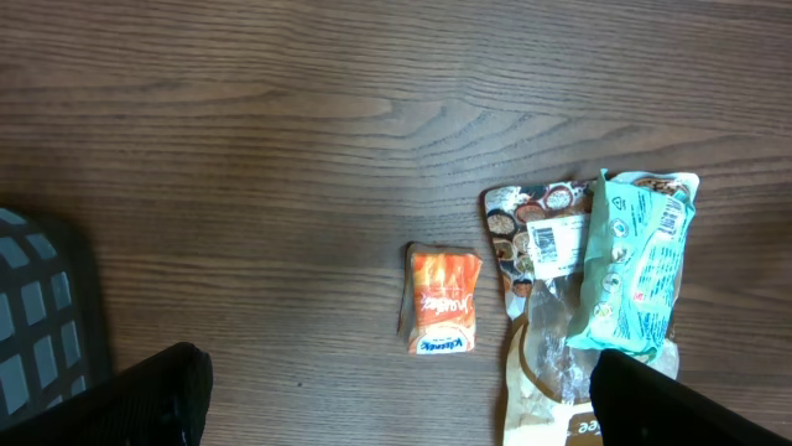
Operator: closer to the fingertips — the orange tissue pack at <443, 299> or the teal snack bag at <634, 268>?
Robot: orange tissue pack
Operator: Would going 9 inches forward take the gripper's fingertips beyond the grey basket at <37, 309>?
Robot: yep
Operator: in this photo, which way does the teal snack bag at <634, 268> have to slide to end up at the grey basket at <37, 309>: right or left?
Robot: left
